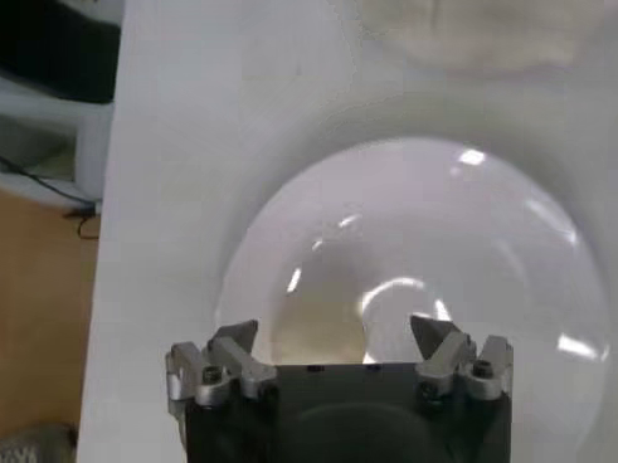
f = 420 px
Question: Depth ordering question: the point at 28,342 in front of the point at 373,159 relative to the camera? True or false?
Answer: False.

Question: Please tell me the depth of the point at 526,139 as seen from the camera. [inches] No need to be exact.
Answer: The camera is 14 inches from the point at 526,139.

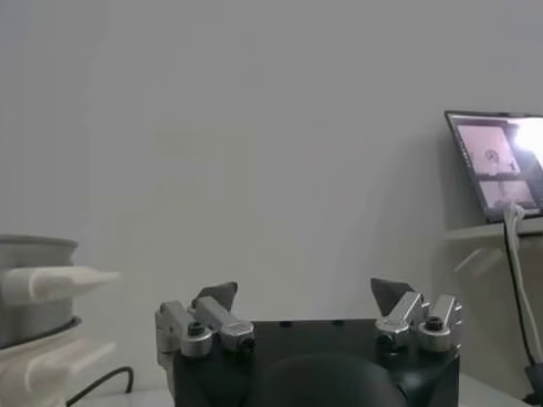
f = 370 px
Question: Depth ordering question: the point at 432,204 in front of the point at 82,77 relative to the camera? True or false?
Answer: False.

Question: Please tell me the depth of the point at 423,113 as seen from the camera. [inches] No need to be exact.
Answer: The camera is 30 inches from the point at 423,113.

